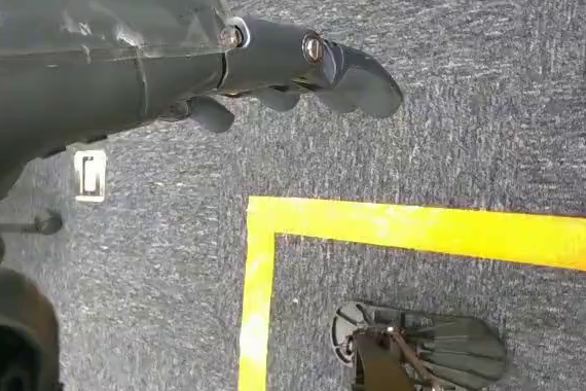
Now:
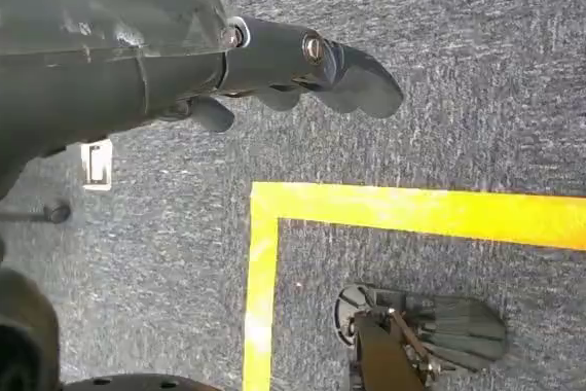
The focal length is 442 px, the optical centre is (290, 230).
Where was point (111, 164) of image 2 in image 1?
[105, 175]
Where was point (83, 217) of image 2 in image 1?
[75, 228]
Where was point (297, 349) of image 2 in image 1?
[293, 366]
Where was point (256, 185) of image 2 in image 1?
[252, 199]
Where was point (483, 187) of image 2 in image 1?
[482, 206]
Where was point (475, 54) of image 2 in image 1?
[474, 73]
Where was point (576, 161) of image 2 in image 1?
[575, 181]
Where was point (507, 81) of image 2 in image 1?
[506, 101]
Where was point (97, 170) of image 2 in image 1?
[90, 181]
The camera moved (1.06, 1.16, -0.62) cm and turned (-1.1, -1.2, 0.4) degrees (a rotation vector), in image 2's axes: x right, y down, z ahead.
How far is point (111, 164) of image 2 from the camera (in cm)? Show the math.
In image 1: (105, 175)
Lens distortion: small
With the camera's turn undone = (105, 175) rotated by (1.1, 1.2, -0.4) degrees = (115, 168)
Disparity in x = 115 − 111 = 4 px, too small to triangulate
Depth by eye ≈ 102.2 cm
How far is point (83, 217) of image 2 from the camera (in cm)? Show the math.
In image 1: (75, 228)
Lens distortion: small
With the camera's turn undone = (75, 228) rotated by (1.1, 1.2, -0.4) degrees = (86, 221)
Disparity in y = 221 − 217 = 4 px, too small to triangulate
Depth by eye ≈ 108.8 cm
